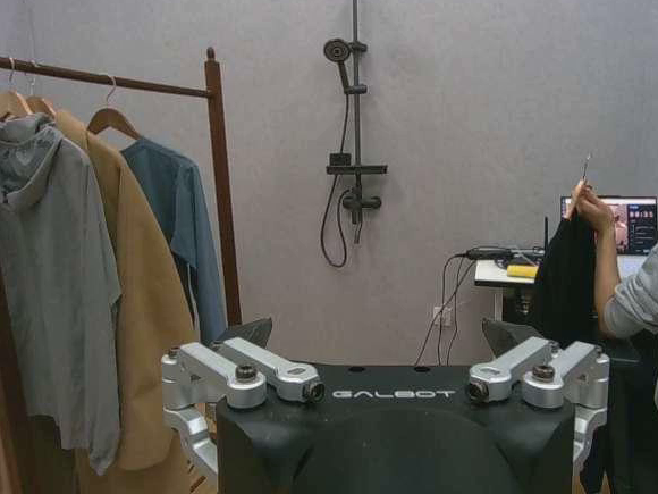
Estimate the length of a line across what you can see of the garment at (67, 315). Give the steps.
Actual size ≈ 69.5 cm
Opposite edges: (30, 116), (96, 471)
Size in the image = √((96 - 30)² + (471 - 116)²) = 361 px
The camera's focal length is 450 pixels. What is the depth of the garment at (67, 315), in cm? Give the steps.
Depth = focal length · actual size / size in the image = 450 · 69.5 / 361 = 86.6 cm
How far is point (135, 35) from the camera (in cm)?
243.0
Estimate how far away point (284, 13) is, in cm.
216.6
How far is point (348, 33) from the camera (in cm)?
209.0
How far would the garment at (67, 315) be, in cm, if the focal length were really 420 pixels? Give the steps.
Depth = focal length · actual size / size in the image = 420 · 69.5 / 361 = 80.9 cm
